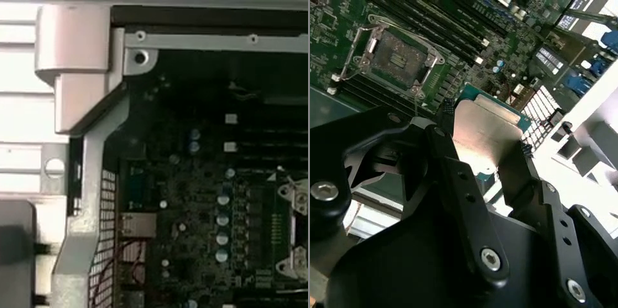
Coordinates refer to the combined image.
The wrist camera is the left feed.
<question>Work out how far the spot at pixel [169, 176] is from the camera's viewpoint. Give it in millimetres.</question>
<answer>around 365 millimetres</answer>
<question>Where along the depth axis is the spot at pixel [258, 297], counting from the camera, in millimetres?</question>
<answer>around 343 millimetres</answer>
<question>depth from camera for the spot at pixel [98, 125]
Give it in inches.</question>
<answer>around 9.4 inches</answer>
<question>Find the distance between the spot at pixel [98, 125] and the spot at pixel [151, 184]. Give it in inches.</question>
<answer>around 5.3 inches</answer>
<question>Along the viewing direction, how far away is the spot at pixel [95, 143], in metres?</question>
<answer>around 0.236 metres</answer>
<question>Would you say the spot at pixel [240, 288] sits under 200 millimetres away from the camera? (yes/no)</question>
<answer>no</answer>
